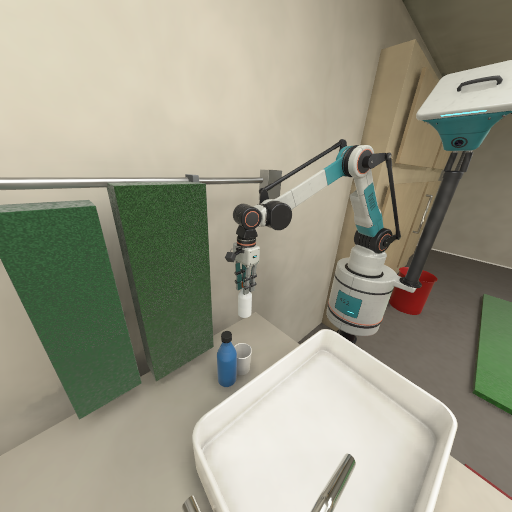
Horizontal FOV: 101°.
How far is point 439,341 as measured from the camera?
2.196 meters

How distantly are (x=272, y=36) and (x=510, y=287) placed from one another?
4.941m

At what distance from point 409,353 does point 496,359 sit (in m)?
0.755

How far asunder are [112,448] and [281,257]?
3.754 feet

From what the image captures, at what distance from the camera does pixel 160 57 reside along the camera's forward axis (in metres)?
0.636

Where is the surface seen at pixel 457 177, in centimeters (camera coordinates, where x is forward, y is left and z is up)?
(78.0, -75.5, 29.4)

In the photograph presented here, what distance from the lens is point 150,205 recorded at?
52.0cm

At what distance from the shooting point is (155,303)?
0.616 m

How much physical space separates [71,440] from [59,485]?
0.329 feet

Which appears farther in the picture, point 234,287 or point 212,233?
point 234,287

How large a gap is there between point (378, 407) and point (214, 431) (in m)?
0.541

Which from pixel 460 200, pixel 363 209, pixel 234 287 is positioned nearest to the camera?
pixel 363 209

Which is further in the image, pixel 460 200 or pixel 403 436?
pixel 460 200

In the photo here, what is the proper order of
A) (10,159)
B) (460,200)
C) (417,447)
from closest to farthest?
(10,159)
(417,447)
(460,200)

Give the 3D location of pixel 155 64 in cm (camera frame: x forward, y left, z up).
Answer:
(63.3, 30.6, 58.2)

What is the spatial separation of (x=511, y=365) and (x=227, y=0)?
10.746ft

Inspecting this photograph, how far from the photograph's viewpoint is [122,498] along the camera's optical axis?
0.499m

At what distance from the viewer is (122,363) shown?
1.989 ft

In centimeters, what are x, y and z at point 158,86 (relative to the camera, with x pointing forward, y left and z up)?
(65.5, 30.7, 53.4)

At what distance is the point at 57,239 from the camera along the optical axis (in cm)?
42.2

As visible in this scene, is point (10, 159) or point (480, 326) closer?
point (10, 159)

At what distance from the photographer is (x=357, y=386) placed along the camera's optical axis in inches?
30.11

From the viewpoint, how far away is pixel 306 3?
91.8cm
